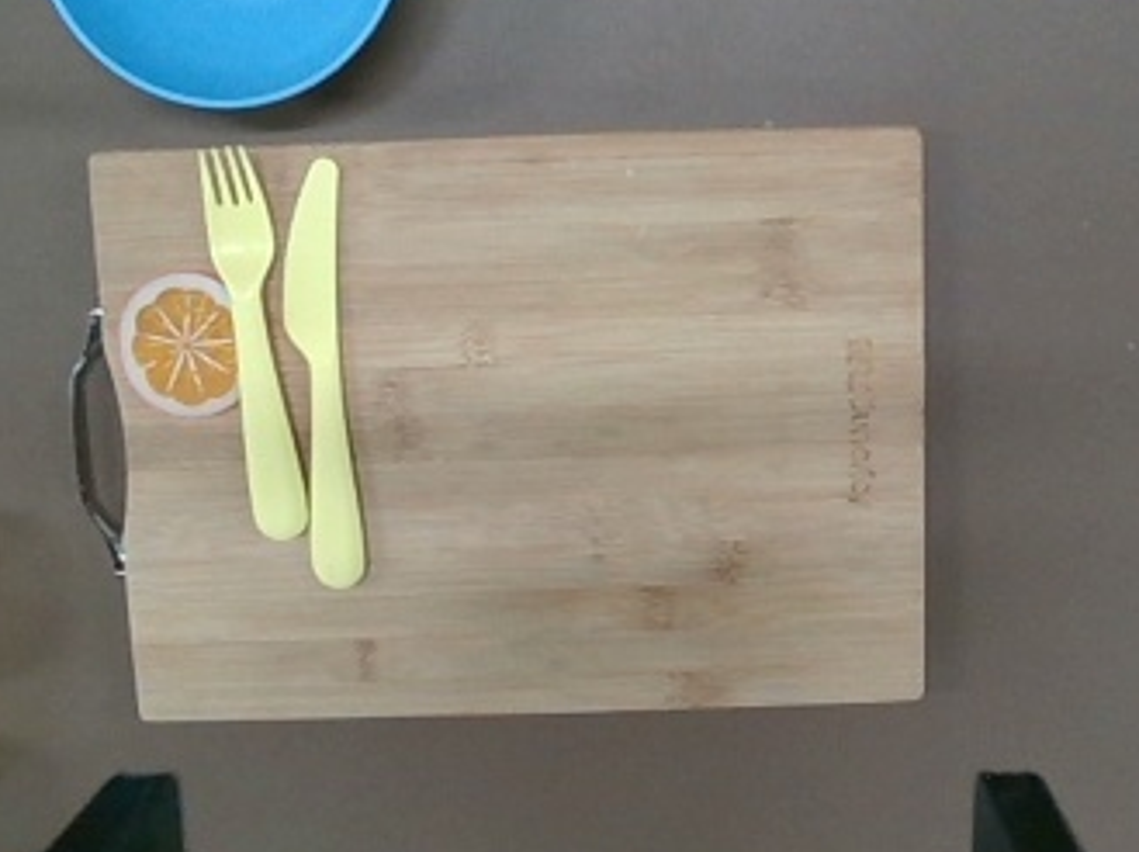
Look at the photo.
Is the wooden cutting board at pixel (635, 351) sitting left or right of the orange at pixel (181, 358) in the photo? right
Is the orange at pixel (181, 358) slimmer than 100 mm? yes
